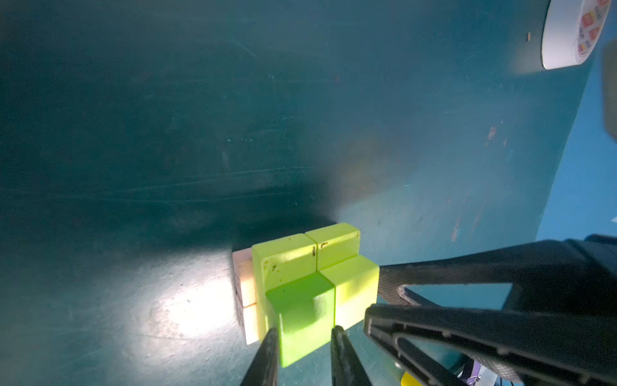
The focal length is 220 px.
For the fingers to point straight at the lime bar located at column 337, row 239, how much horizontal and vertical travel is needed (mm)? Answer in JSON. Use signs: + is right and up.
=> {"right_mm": 19, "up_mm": 20}
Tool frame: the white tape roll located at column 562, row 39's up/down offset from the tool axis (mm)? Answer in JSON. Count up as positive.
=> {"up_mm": 132}
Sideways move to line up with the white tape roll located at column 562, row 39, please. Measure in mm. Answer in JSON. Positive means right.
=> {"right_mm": 261}
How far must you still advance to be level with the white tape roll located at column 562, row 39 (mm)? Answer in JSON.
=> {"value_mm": 201}
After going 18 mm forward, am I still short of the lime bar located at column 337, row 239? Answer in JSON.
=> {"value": true}
